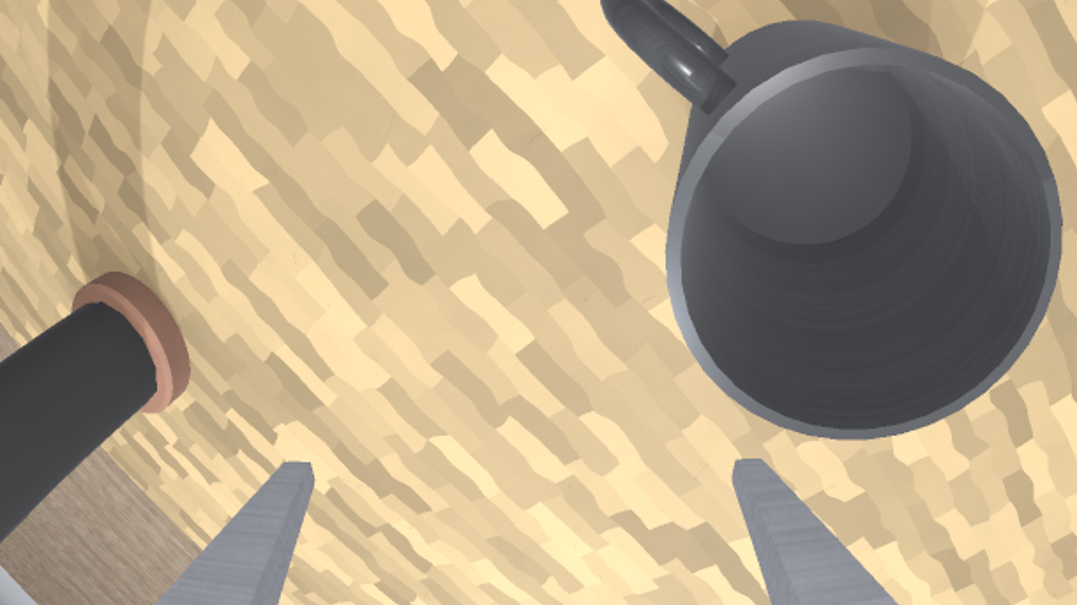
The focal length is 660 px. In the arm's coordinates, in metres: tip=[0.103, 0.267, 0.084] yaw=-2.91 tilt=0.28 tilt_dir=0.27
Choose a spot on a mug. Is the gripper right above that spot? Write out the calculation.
Mug: pixel (846, 221)
Where the gripper would land: (636, 194)
Offset right in the image ≈ 0.078 m
Offset up in the image ≈ 0.000 m
Image right, in the arm's axes = (cos(yaw), sin(yaw)) = (cos(-2.91), sin(-2.91)) = (-0.973, -0.230)
Image up, in the arm's axes = (-sin(yaw), cos(yaw)) = (0.230, -0.973)
Move = offset right × image right + offset up × image up = 0.078 × (-0.973, -0.230) + 0.000 × (0.230, -0.973) = (-0.076, -0.018) m
Target = tip + move = (0.103, 0.267) + (-0.076, -0.018) = (0.027, 0.249) m
Length of the move = √((-0.076)² + (-0.018)²) = 0.078 m
Lined up (within 0.02 m)? 0.078 ≥ 0.02, so no
